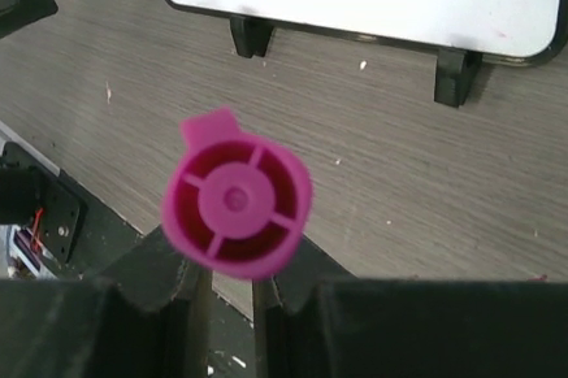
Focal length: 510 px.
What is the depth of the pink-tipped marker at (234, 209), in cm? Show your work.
Real span ~ 1.8 cm
Edge pixels: (220, 272), (253, 134)
Apparent span = sqrt((253 - 220)**2 + (272 - 134)**2) = 142 px
Distance from the camera = focal length * real span / apparent span = 510 * 1.8 / 142 = 6.5 cm
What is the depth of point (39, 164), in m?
0.58
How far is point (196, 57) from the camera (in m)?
0.42
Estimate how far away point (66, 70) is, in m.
0.56
